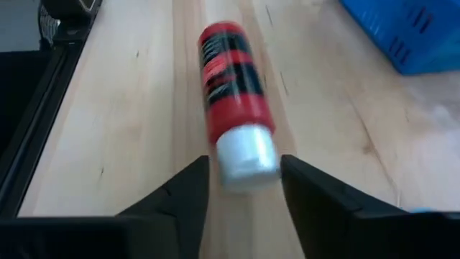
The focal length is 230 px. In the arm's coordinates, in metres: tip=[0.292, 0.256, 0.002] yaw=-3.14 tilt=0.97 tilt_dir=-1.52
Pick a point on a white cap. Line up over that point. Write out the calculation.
White cap: at (246, 150)
Spot straight below the gripper: (251, 167)
Error right in the image ≈ -0.002 m
Error up in the image ≈ 0.000 m
Image right, in the arm's axes = (cos(yaw), sin(yaw)) = (cos(-3.14), sin(-3.14)) = (-1.000, -0.002)
Image up, in the arm's axes = (-sin(yaw), cos(yaw)) = (0.002, -1.000)
Move = error right · image right + error up · image up = -0.002 · (-1.000, -0.002) + 0.000 · (0.002, -1.000) = (0.002, 0.000) m
Goal = tip + move = (0.292, 0.256) + (0.002, 0.000) = (0.294, 0.256) m
Distance to move = √(0.002² + 0.000²) = 0.002 m
Already lined up (within 0.02 m)? 0.002 < 0.02, so yes
